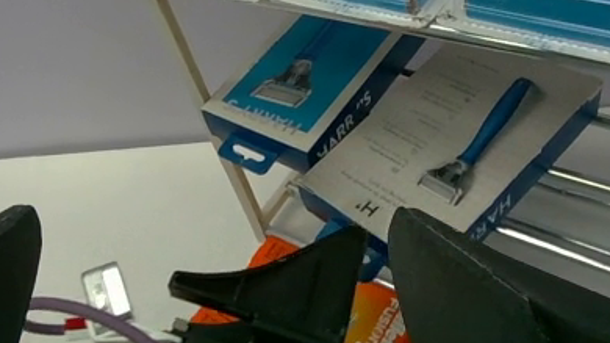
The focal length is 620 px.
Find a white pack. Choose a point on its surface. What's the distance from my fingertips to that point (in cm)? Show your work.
Where the fingertips would meet: pixel (202, 210), depth ≈ 14.9 cm
White pack: pixel (452, 143), depth ≈ 41.9 cm
Forward = object depth − fingertip depth = 41.9 − 14.9 = 27.0 cm
Right of the fingertips ≈ 16.6 cm
Down from the fingertips ≈ -1.1 cm
Total distance = √(forward² + right² + down²) = √(27.0² + 16.6² + (-1.1)²) = 31.7 cm
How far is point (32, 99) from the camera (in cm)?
81.9
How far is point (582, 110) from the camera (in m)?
0.413
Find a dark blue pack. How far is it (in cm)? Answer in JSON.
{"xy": [304, 94], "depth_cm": 49.5}
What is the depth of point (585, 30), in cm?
26.8
